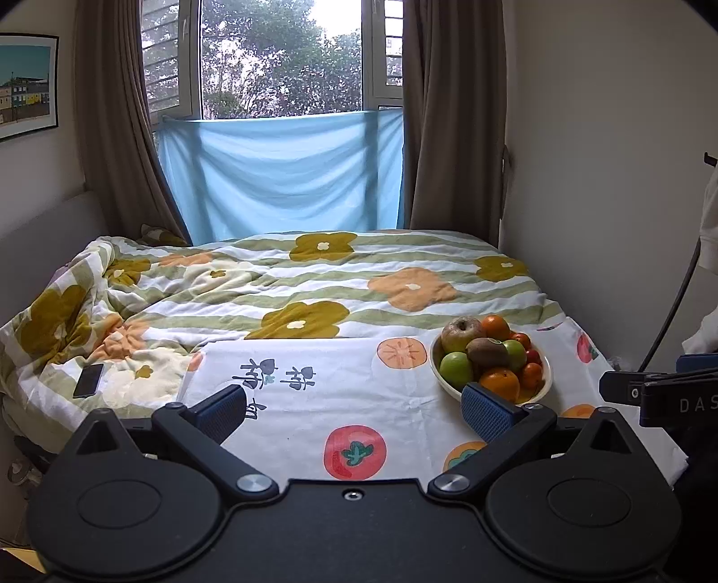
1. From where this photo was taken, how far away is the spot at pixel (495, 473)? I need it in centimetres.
Maybe 6.5 centimetres.
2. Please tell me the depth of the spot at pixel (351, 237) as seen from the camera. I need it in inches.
Estimated at 55.5 inches.
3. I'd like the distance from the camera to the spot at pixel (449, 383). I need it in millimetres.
It's about 442 millimetres away.
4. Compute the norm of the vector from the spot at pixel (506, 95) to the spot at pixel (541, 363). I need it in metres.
About 1.445 metres.
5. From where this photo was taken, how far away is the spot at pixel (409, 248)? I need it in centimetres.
About 133.9 centimetres.
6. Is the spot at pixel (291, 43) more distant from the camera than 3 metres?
no
